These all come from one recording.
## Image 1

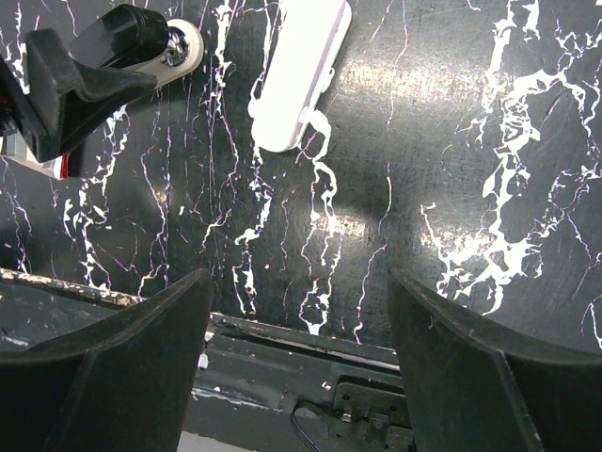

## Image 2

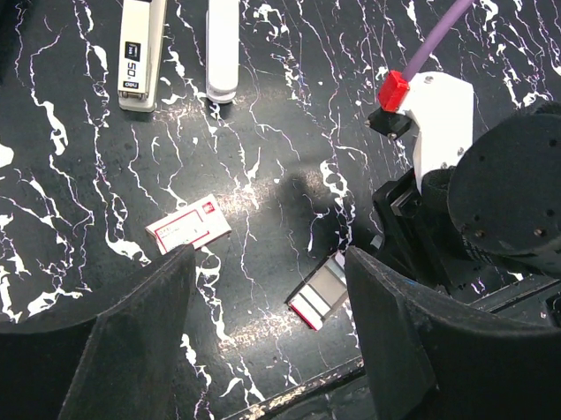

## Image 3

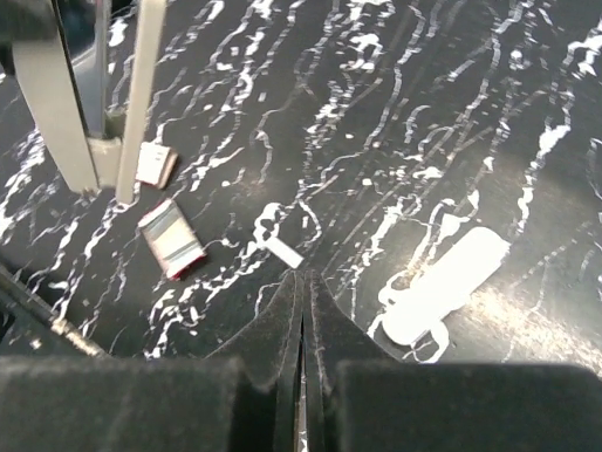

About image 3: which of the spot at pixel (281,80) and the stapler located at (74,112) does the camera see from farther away Comparing the stapler located at (74,112) and the spot at pixel (281,80), the more distant object is the spot at pixel (281,80).
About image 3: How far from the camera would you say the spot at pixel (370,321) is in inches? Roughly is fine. Looking through the camera, the spot at pixel (370,321) is about 15 in away.
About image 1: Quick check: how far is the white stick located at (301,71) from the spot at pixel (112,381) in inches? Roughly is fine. The 3D distance between the white stick located at (301,71) and the spot at pixel (112,381) comes to 8 in.
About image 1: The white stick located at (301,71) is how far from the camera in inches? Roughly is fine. The distance from the camera to the white stick located at (301,71) is 9 in.
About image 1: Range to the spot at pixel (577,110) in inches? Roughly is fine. From the lens, the spot at pixel (577,110) is about 9 in away.
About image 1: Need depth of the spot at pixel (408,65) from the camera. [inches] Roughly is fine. The spot at pixel (408,65) sits 10 in from the camera.
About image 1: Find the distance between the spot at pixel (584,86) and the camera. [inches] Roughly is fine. The spot at pixel (584,86) is at a depth of 9 in.
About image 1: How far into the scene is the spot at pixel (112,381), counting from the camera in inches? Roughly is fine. The camera sees the spot at pixel (112,381) at a depth of 3 in.
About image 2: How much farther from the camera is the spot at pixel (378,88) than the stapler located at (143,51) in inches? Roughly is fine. The extra depth of the spot at pixel (378,88) over the stapler located at (143,51) is 4 in.
